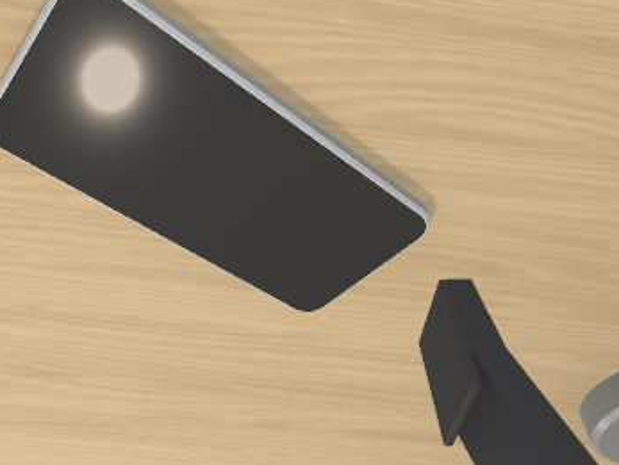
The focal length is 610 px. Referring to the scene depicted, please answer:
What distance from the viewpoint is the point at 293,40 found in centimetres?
19.7

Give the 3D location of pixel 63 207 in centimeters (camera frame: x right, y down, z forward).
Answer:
(-10.0, -1.0, 23.9)

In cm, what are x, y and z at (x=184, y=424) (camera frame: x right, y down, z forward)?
(-7.6, 11.7, 36.0)

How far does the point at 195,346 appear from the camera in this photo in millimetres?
306

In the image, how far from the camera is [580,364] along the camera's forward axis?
330 millimetres

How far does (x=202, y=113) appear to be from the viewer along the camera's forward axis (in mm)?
203

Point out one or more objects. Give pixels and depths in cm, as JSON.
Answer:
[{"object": "phone", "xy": [195, 146], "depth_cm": 21.3}]

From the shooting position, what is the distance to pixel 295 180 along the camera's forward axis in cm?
22.5

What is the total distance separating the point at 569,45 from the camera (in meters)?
0.20

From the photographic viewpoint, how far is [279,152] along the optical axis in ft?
0.71

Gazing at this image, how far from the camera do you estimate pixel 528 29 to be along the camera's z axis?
20.0 centimetres
